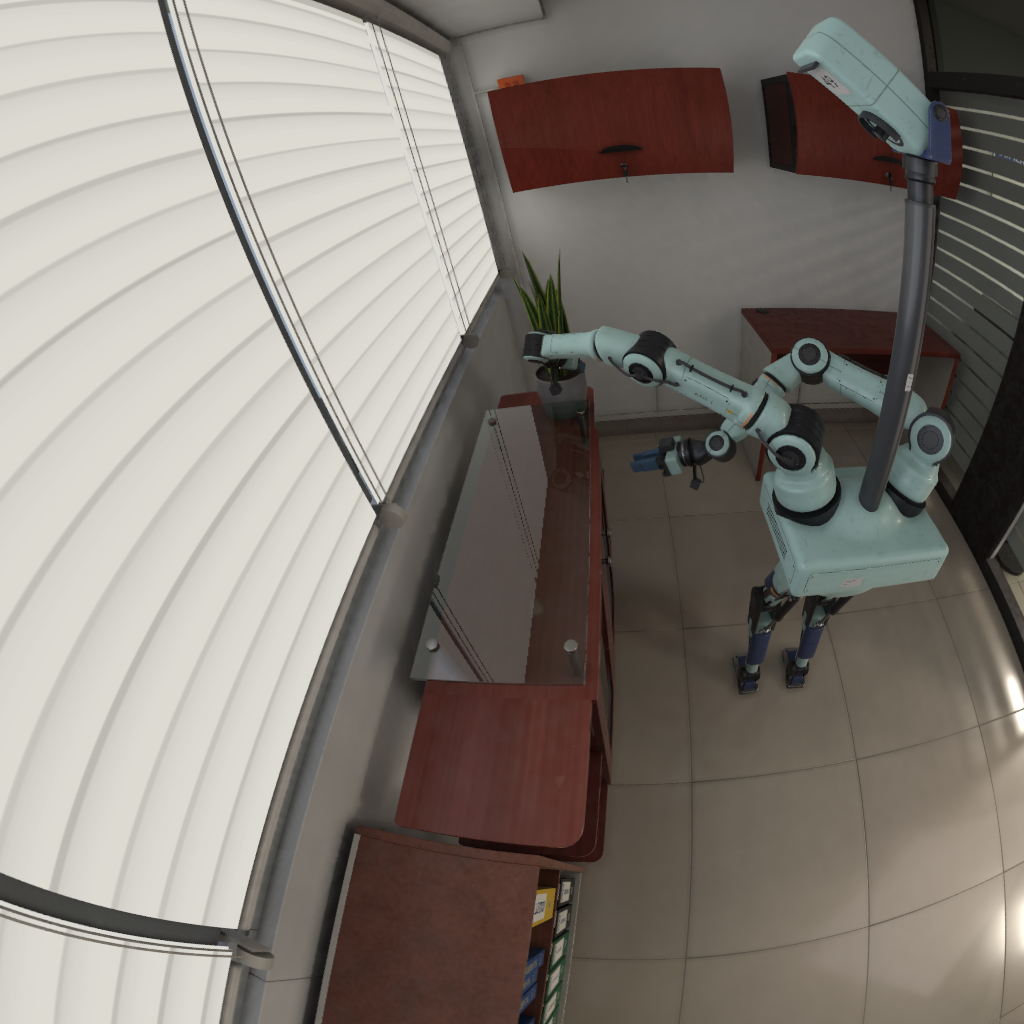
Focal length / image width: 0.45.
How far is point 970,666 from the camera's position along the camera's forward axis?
112.8 centimetres

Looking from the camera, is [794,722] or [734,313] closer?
[794,722]

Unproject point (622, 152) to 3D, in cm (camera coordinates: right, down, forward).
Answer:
(39.9, -129.9, 129.2)

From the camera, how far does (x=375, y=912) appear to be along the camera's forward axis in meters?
0.524

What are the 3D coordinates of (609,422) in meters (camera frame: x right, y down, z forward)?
(0.552, -0.507, 2.557)

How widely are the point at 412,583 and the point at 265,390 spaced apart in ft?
1.888

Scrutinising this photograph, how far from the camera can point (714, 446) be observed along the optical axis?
97.2 centimetres

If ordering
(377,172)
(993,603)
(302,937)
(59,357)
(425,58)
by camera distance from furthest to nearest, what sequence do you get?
(993,603), (425,58), (377,172), (302,937), (59,357)

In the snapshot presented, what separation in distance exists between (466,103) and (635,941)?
3114 millimetres

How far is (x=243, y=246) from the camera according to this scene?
528 millimetres

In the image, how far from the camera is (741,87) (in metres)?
1.189

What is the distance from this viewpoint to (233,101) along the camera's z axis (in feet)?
1.367

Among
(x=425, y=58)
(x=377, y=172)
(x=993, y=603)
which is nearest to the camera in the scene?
(x=377, y=172)

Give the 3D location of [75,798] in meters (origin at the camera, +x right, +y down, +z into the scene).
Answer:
(-0.411, 0.270, 0.235)

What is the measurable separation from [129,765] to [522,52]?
2.387m

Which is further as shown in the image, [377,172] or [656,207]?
[656,207]

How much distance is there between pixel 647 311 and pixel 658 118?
3.274 ft

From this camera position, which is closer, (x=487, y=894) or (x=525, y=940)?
(x=525, y=940)

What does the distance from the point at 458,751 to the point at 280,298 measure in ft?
2.562

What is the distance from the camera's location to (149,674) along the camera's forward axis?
1.201ft

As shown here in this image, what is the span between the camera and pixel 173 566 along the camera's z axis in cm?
42.1

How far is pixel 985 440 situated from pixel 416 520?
2393mm

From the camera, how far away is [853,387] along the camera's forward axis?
770 millimetres
